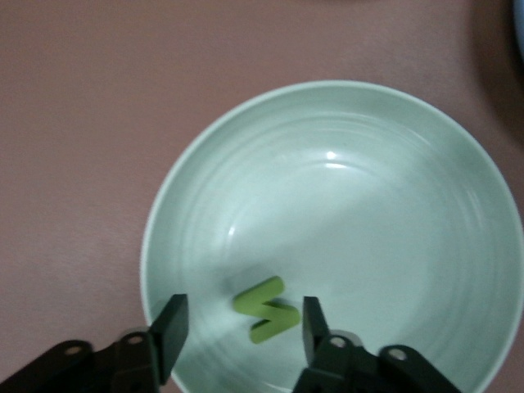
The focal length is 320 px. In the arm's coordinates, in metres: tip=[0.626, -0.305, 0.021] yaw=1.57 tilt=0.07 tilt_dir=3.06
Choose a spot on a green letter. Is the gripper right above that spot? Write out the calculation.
Green letter: at (266, 309)
Going straight down, the gripper lands at: (246, 309)
Gap right in the image ≈ 0.011 m
Gap up in the image ≈ 0.000 m
Image right, in the arm's axes = (cos(yaw), sin(yaw)) = (cos(1.57), sin(1.57)) = (0.001, 1.000)
Image up, in the arm's axes = (-sin(yaw), cos(yaw)) = (-1.000, 0.001)
Move = gap right × image right + gap up × image up = 0.011 × (0.001, 1.000) + 0.000 × (-1.000, 0.001) = (0.000, 0.011) m
Target = tip + move = (0.626, -0.305) + (0.000, 0.011) = (0.626, -0.294) m
Distance to move = √(0.000² + 0.011²) = 0.011 m
Lined up (within 0.02 m)? 0.011 < 0.02, so yes
